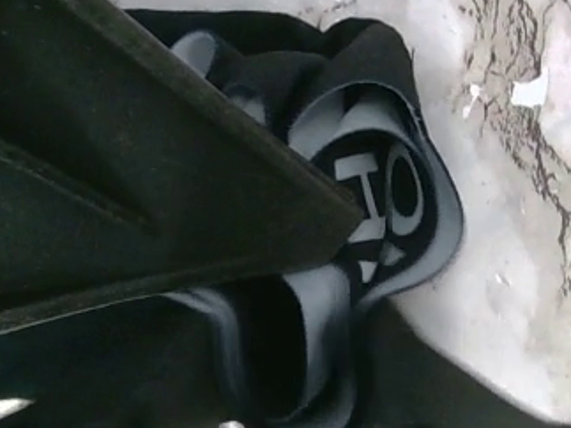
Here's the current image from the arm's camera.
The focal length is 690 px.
**how far away is the spot at x=2, y=80 from the camera in this shot
(in cm) Reply in plain English.**
9.3 cm.

**I need to know: is the spot at x=306, y=301 over 30 cm from the camera?**
Nope.

**Now determine: the spot at x=112, y=69 or the spot at x=333, y=115, which is farther from the camera? Reply in plain English.**
The spot at x=333, y=115 sits farther back.

**distance from camera to the spot at x=211, y=416 (cm)? Reply in plain English.**
Roughly 9.7 cm from the viewpoint.

**What depth does the camera see the spot at x=370, y=124 at (cm)? Reply in plain English.**
12.5 cm from the camera.

**What's the depth of the spot at x=46, y=257 in this frame (cm)? Reply in plain English.**
The camera is 10.5 cm from the spot at x=46, y=257.

